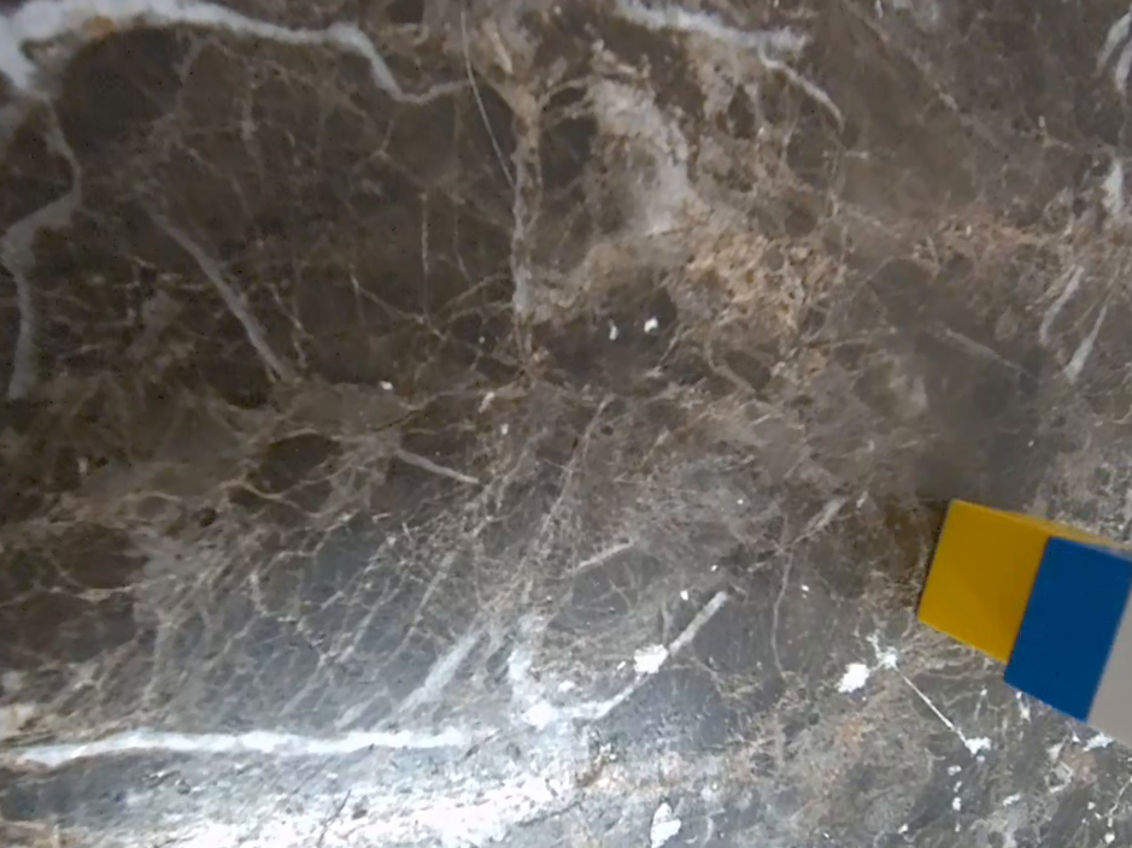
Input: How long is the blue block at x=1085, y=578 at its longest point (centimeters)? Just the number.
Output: 3.2
